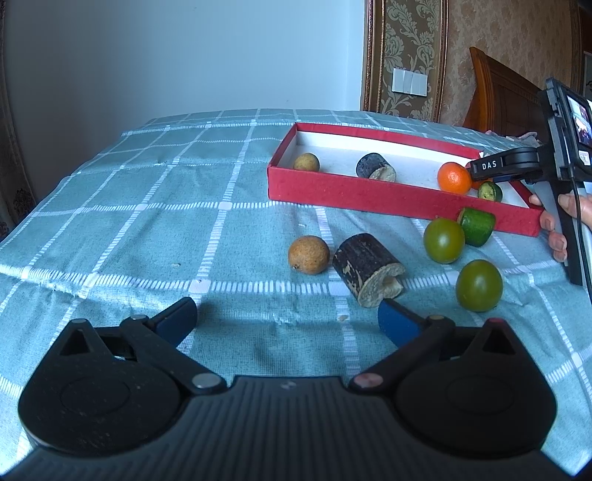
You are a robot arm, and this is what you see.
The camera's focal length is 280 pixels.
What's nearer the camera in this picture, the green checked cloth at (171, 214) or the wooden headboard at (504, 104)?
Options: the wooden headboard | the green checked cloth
the green checked cloth
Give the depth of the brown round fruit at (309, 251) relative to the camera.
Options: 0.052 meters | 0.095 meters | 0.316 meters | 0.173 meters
0.173 meters
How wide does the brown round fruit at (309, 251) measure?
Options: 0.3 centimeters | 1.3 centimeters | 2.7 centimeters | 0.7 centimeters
2.7 centimeters
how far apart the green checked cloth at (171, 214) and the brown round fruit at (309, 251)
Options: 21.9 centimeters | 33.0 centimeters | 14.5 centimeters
14.5 centimeters
